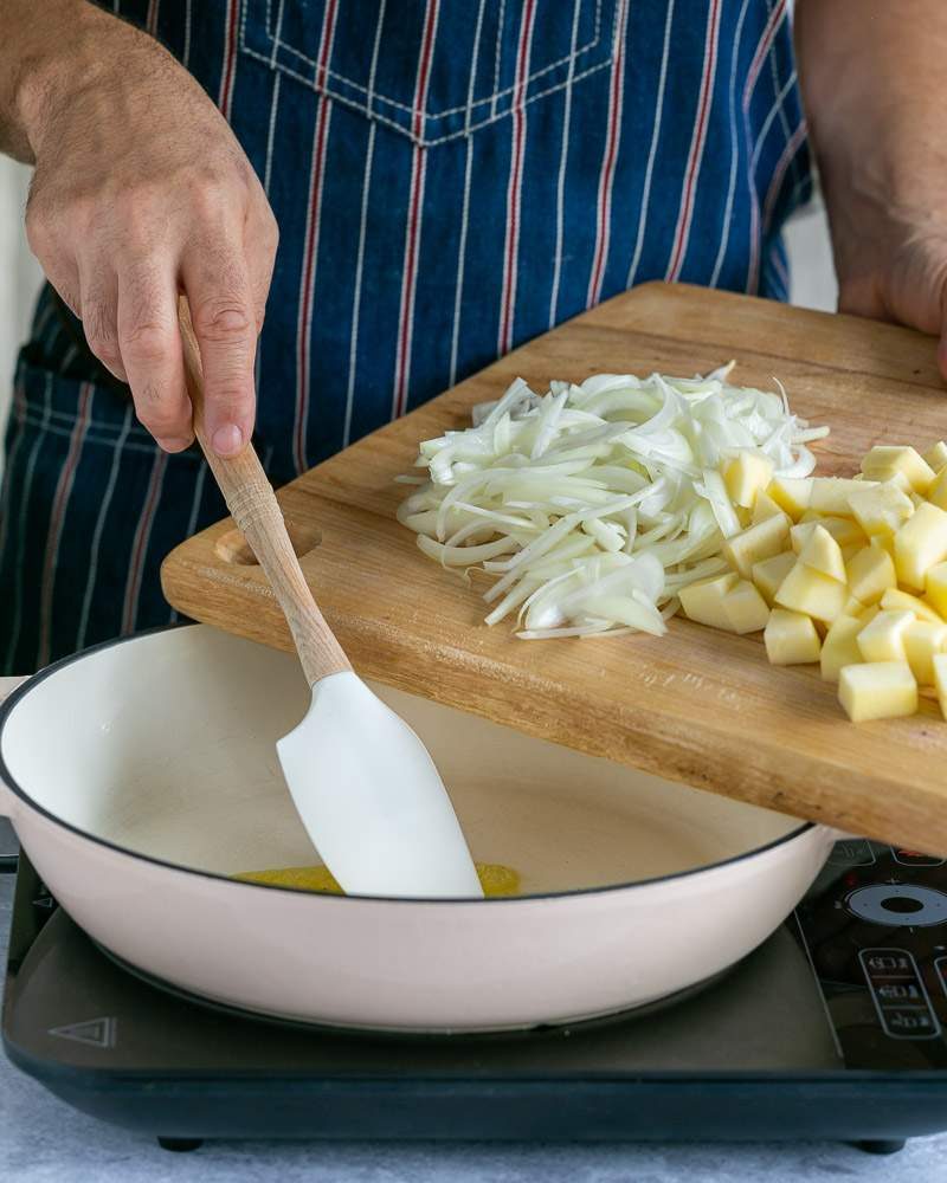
I need to know which is nearer the camera, the cutting board handle hole near x=246, y=555 or the diced potato cube near x=877, y=691.

The diced potato cube

how wide would u say the diced potato cube near x=877, y=691 is
Use millimetres.

Approximately 25 millimeters

Give me a length estimate for the cutting board handle hole near x=246, y=555. Use millimetres.

Approximately 40 millimeters

Before I go further, how long is the pile of sliced onion near x=597, y=493 (millimetres)?

Approximately 153 millimeters

